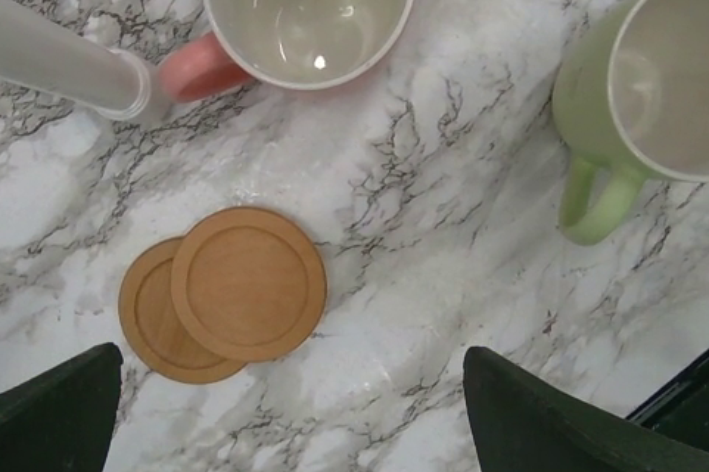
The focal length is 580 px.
1. Compared with panning left, does panning the camera right carry less or more chance of the green mug near (668, 92) blocking the middle of the view?
More
2. If I flick the green mug near (668, 92) sideways toward whichever left-or-right border of the image is farthest, does it go right or left?
Left
